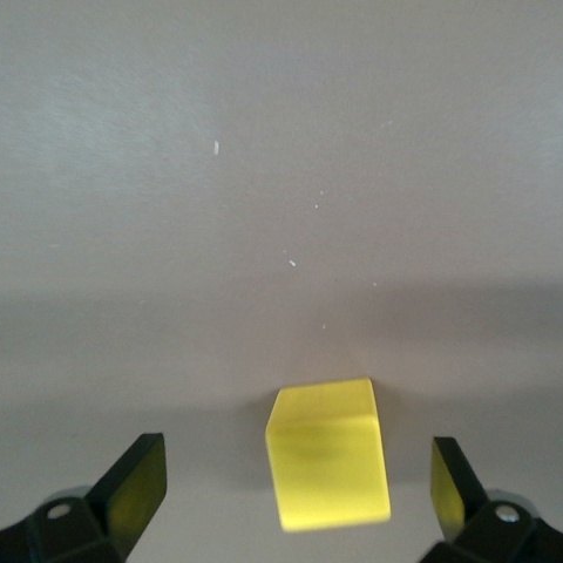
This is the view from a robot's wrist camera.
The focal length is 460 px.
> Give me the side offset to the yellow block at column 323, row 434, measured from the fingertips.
About 0.7cm right.
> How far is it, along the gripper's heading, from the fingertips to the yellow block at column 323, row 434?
Something like 2.5cm.
